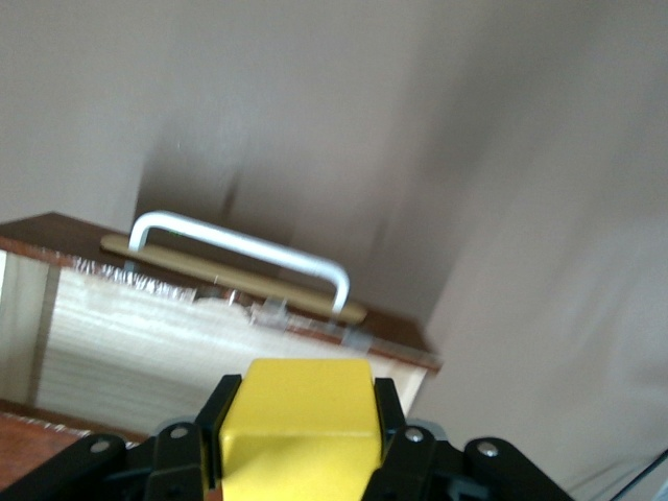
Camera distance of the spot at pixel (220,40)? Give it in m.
0.393 meters.
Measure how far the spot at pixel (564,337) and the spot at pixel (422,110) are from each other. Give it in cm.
33.4 centimeters.
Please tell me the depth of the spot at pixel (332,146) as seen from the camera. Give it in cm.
42.7 centimeters.
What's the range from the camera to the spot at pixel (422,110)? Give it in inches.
16.4 inches.
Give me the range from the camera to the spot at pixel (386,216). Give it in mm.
451 millimeters.
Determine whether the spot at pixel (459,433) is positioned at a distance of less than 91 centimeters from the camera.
Yes.
